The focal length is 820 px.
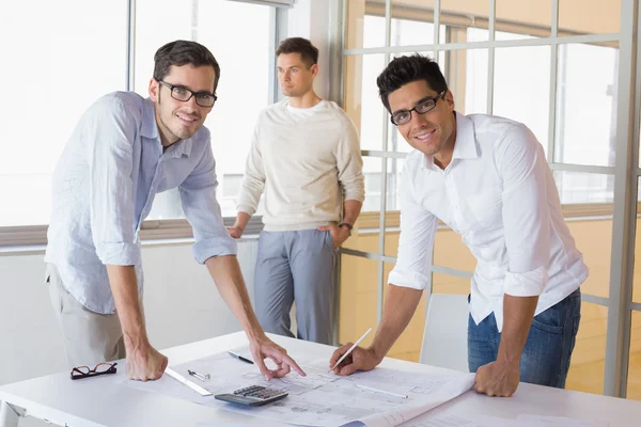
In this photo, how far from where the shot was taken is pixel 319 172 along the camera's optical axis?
4.21m

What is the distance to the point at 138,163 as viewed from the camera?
2.22m

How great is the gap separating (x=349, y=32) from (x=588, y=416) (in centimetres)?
315

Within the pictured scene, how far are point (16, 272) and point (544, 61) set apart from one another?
8.18 feet

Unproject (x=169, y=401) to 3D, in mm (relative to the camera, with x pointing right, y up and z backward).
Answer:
(-346, -431, -1878)

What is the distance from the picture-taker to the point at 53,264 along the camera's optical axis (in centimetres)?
236

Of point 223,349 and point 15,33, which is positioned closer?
point 223,349

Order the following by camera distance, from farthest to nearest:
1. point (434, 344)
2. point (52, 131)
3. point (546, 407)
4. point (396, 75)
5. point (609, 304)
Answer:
1. point (52, 131)
2. point (609, 304)
3. point (434, 344)
4. point (396, 75)
5. point (546, 407)

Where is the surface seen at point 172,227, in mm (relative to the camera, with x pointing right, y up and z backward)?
(-793, -77, -4398)

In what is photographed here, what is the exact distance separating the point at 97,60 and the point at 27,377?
1.57m

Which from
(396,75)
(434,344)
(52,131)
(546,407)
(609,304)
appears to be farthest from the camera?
(52,131)

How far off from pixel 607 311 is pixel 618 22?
1.14 m

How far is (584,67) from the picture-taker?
3.33 metres

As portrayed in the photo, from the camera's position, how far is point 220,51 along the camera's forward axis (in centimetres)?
459

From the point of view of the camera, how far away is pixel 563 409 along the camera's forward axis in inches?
73.8

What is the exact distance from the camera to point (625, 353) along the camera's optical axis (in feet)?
10.7

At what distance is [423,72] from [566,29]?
1.44 metres

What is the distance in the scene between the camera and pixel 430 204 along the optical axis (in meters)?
2.35

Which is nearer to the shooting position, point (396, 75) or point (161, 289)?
point (396, 75)

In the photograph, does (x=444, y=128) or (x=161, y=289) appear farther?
(x=161, y=289)

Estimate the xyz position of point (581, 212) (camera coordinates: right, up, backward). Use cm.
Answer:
(106, 0, -334)

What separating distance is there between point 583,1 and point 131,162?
209 cm

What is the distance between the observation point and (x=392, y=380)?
208 centimetres
